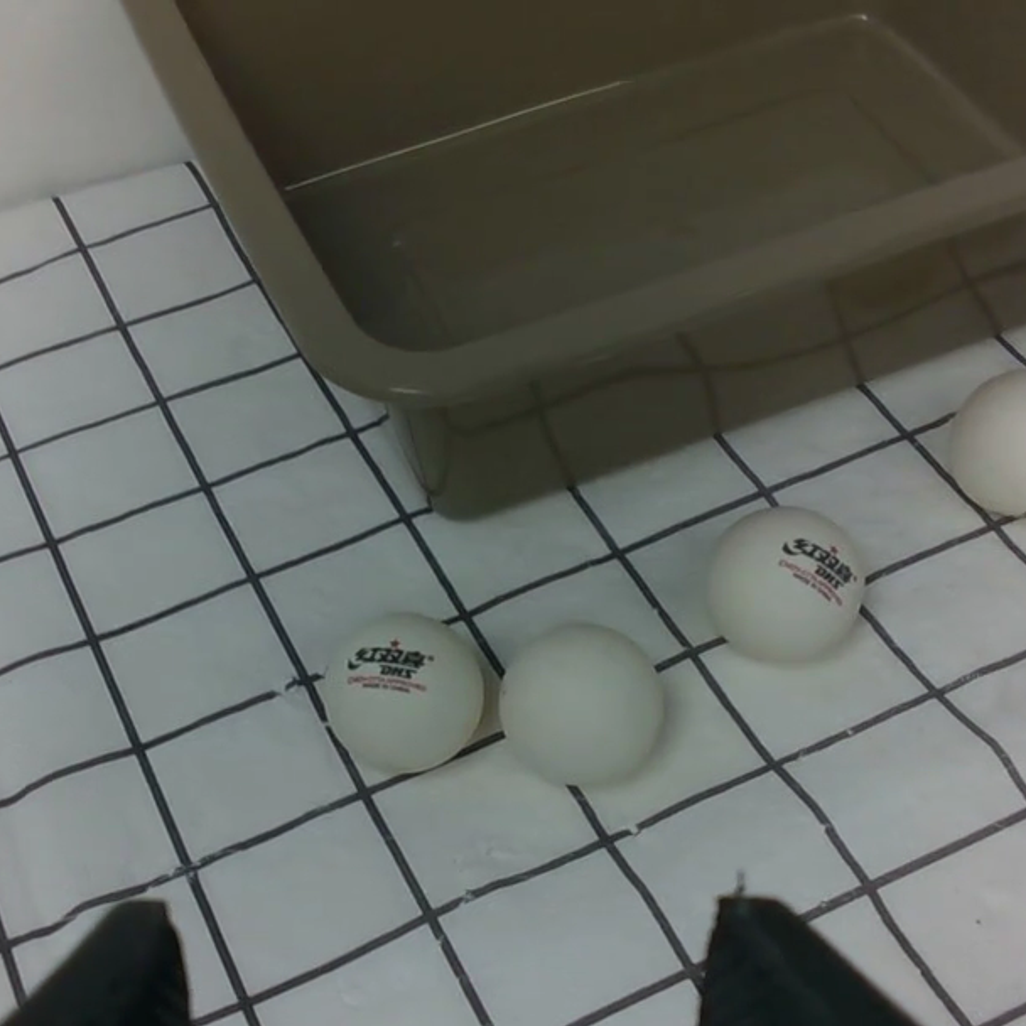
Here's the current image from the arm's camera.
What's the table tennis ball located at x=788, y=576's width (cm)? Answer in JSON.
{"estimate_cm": 3.8}
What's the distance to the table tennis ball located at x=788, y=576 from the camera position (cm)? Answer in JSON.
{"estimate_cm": 37.1}
